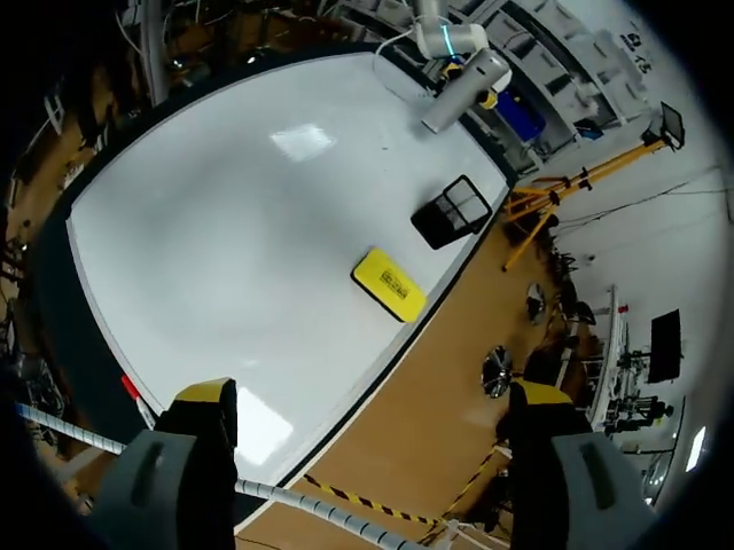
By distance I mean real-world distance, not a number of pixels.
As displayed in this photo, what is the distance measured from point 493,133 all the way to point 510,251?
106.9cm

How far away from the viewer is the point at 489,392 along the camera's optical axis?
1392mm

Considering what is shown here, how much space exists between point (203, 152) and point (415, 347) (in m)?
1.231

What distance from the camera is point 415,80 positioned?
0.519m

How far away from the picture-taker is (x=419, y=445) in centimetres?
113.2

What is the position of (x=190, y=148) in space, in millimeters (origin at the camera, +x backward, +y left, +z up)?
(-265, 296, 215)

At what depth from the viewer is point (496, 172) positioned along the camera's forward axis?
55.5cm

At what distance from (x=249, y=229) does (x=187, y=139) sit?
8.86 inches

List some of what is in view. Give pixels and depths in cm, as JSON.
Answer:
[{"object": "basket", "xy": [453, 210], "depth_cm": 32.0}, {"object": "eraser", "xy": [388, 287], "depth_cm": 32.7}, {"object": "probe", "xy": [458, 105], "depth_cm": 29.3}]

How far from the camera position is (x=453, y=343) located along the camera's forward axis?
1.353 metres

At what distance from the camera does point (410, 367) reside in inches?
47.69

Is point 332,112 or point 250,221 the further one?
point 332,112

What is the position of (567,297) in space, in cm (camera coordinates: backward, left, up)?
(-143.0, -150.4, -13.0)

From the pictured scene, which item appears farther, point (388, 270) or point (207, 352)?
point (388, 270)

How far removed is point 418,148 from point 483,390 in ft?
5.004

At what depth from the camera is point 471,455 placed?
49.44 inches

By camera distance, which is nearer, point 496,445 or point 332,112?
point 332,112

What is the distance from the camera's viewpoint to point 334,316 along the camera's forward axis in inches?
12.44
